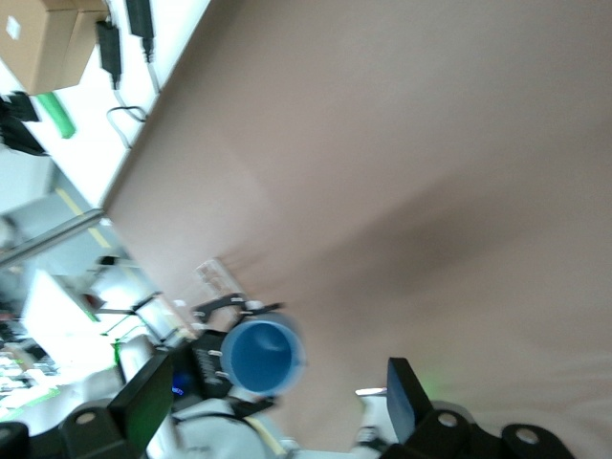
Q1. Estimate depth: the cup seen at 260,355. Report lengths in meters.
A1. 0.390

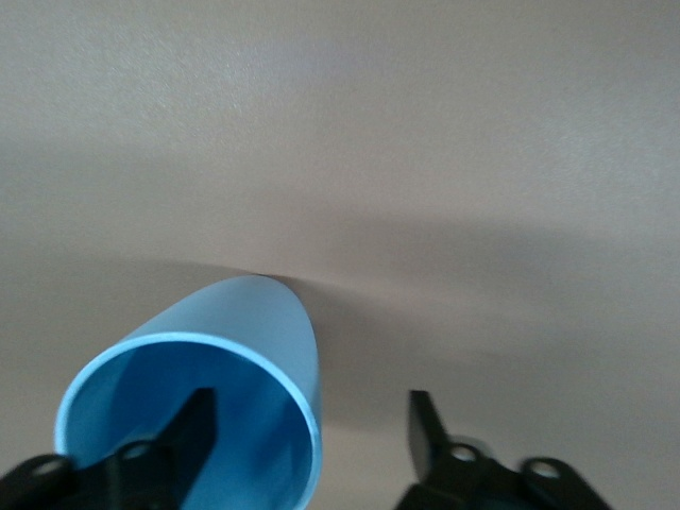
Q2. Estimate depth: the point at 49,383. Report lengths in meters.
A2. 0.231

